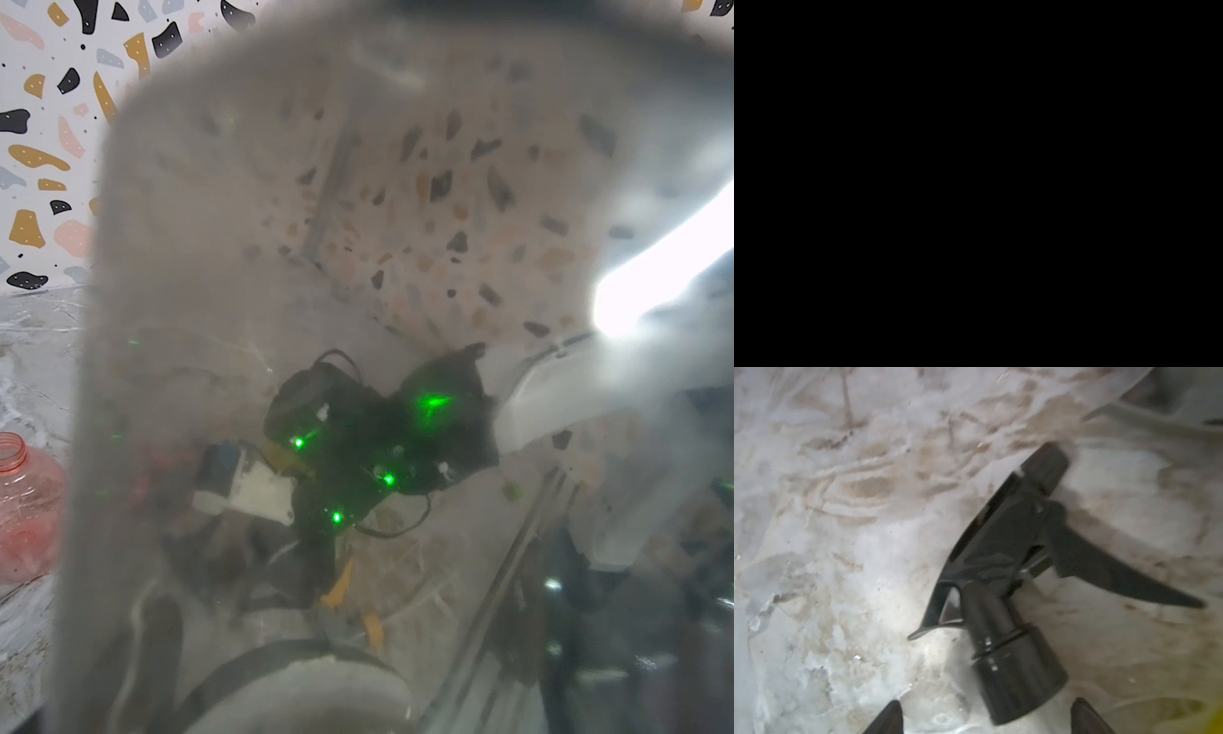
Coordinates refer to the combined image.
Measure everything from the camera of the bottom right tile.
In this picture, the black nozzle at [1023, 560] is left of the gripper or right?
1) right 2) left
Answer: 1)
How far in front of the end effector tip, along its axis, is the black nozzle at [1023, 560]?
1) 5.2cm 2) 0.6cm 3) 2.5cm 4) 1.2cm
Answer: 3)
